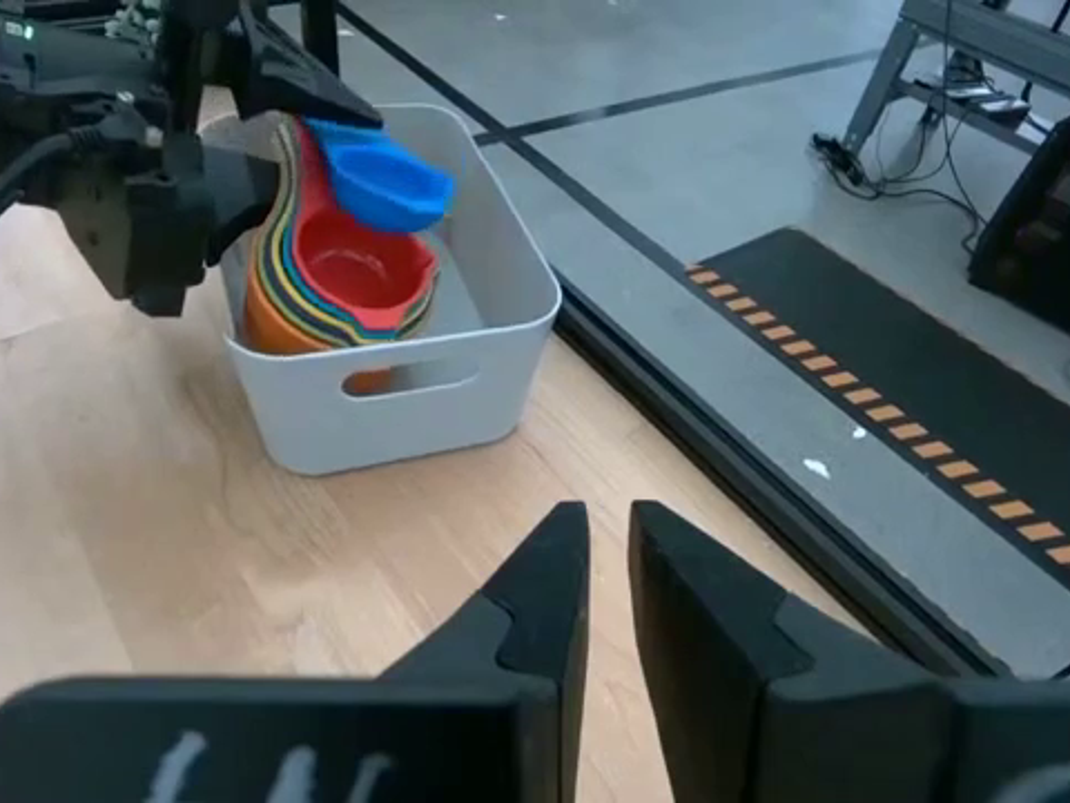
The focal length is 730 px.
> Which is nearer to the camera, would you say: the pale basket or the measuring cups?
the measuring cups
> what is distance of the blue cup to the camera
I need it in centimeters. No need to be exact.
31 cm
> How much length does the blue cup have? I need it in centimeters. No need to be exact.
6 cm
